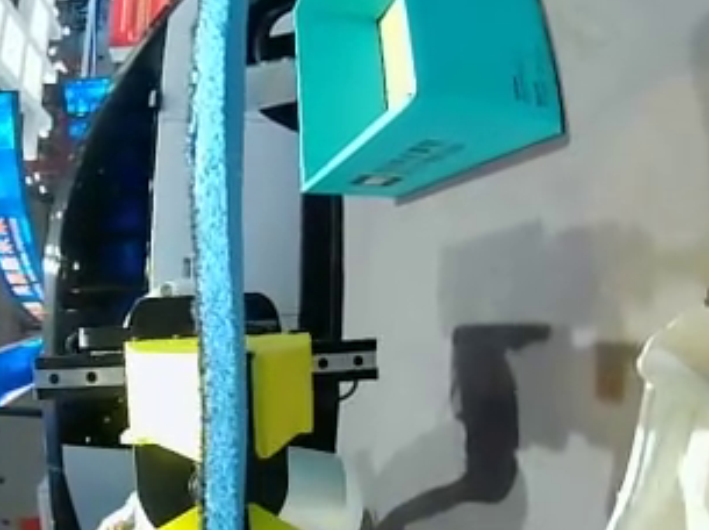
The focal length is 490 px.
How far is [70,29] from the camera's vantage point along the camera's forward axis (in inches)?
232.41

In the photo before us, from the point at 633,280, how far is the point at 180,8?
2878mm

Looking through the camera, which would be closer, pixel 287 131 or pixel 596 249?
pixel 596 249

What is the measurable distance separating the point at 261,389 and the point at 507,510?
404 mm

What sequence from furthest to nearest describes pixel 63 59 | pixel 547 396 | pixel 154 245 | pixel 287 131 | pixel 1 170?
pixel 63 59, pixel 1 170, pixel 287 131, pixel 154 245, pixel 547 396

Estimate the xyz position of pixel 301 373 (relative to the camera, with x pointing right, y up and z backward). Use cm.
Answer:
(-1.2, -2.5, -11.3)

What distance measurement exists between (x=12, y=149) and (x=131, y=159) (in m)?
4.32

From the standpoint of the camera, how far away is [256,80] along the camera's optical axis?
0.75 metres

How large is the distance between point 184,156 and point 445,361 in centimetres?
221.3

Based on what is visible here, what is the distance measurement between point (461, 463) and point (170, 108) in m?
2.44

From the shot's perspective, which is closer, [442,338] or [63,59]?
[442,338]

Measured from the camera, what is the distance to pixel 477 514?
0.46 m

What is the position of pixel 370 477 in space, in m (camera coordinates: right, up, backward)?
(0.038, -0.341, -0.754)

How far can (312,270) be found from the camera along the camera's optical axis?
2.72 meters

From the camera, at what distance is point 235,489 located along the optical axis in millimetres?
73

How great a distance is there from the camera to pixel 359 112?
702 millimetres

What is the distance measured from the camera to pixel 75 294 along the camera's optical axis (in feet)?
7.63

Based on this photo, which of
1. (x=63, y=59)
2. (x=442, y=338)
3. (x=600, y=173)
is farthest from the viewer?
(x=63, y=59)

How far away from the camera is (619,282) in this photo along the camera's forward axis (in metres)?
0.32

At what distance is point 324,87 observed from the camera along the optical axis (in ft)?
2.25

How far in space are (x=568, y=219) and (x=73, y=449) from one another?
2718 mm

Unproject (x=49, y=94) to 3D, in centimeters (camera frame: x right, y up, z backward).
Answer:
(-405.9, 258.5, -569.1)
